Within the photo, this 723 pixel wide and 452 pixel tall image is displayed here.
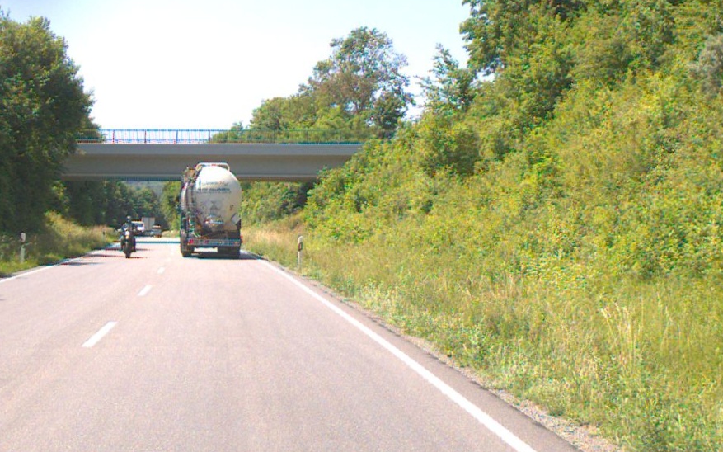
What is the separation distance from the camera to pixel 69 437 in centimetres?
923

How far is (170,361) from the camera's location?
47.4 ft

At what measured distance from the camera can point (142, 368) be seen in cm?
1374

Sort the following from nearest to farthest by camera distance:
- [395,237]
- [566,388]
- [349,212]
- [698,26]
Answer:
[566,388], [698,26], [395,237], [349,212]

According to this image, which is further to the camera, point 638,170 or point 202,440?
point 638,170

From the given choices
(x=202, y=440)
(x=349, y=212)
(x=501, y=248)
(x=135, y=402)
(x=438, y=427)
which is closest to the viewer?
(x=202, y=440)

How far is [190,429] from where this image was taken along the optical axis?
9744 mm

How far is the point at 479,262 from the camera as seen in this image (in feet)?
111

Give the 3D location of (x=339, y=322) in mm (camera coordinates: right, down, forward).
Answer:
(-347, 1425, 20565)

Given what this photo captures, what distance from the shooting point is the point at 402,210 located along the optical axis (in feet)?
190

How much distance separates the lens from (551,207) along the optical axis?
33.1 meters

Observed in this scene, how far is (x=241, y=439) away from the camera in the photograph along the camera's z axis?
9418 mm

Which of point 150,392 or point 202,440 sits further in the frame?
point 150,392

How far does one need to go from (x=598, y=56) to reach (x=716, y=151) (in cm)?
2725

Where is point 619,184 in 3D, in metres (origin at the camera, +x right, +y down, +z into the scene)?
(5.98, -0.92, 31.53)

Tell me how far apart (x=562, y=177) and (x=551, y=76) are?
15919 millimetres

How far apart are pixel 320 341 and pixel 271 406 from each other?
619 cm

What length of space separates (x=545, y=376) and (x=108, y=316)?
10.3 meters

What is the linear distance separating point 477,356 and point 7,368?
5150mm

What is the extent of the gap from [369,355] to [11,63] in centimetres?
4737

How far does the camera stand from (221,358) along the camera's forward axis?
15.0m

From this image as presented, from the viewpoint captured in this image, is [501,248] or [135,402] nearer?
[135,402]

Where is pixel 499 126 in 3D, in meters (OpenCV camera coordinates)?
(5.62, -3.91, 55.30)
